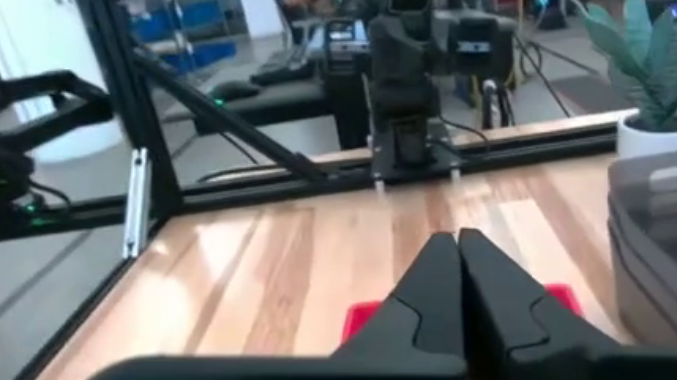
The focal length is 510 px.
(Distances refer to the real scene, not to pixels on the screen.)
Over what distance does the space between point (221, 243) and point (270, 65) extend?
79.5cm

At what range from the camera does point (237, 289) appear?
22.22 inches

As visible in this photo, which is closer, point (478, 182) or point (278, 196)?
point (478, 182)

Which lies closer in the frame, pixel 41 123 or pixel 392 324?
pixel 392 324

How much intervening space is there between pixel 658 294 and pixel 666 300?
10mm

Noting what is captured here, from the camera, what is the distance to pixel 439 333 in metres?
0.07

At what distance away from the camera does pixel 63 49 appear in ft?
12.60

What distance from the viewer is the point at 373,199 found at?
70.8 cm

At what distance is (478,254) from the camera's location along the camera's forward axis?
0.09 metres

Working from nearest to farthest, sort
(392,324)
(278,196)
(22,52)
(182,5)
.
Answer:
(392,324) < (278,196) < (22,52) < (182,5)

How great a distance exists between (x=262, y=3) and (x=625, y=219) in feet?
14.50

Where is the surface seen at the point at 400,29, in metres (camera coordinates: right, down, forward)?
(0.065, -0.167, 0.522)

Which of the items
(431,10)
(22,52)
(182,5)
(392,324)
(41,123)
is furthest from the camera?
(182,5)

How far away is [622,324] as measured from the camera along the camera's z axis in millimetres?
392

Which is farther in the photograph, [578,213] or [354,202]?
[354,202]

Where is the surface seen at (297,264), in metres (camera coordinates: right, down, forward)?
(-0.044, 0.082, 0.587)

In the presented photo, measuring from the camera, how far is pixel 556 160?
70.6 cm

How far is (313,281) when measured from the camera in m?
0.55

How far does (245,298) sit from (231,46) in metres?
4.21

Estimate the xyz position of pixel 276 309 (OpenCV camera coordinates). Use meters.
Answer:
(-0.058, 0.116, 0.515)

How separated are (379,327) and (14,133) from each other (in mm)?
905

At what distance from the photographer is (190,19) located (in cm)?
432.8

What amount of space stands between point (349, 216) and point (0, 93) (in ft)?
2.04
